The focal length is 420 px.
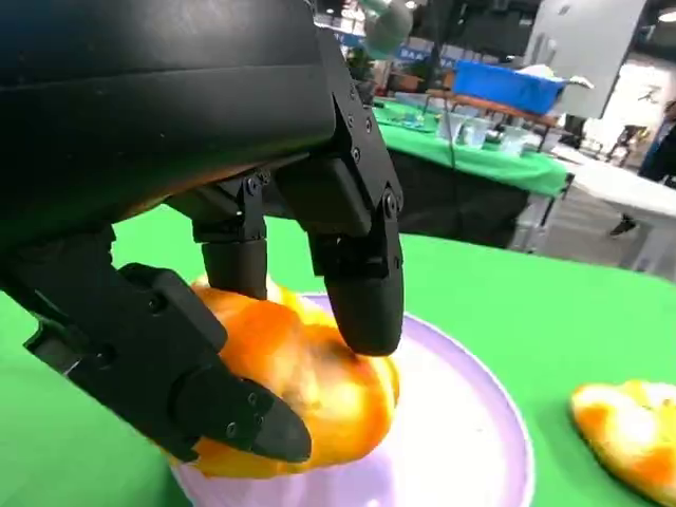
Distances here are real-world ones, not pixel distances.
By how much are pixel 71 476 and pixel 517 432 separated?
0.219 meters

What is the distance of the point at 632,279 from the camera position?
1.901 ft

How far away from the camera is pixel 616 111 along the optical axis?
12.239 ft

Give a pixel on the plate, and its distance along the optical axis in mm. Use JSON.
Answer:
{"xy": [464, 444], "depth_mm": 235}

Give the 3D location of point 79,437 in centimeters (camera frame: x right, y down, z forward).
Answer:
(-12.7, 8.8, 19.7)

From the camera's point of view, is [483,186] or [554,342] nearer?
[554,342]

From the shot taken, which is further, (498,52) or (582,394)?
(498,52)

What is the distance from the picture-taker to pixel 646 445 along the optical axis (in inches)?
8.91

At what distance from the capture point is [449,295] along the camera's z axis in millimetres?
417

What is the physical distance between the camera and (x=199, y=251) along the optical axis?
1.303ft

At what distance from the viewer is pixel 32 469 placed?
0.180 meters

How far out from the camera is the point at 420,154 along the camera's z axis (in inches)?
33.58

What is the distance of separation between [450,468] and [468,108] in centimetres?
89.5

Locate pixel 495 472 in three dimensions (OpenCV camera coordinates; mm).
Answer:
(79, 114, 214)

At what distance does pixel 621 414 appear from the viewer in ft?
0.801

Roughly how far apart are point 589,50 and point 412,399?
1.286m

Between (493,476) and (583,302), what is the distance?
0.328 m

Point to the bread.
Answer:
(306, 390)

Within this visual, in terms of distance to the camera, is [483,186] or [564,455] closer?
[564,455]
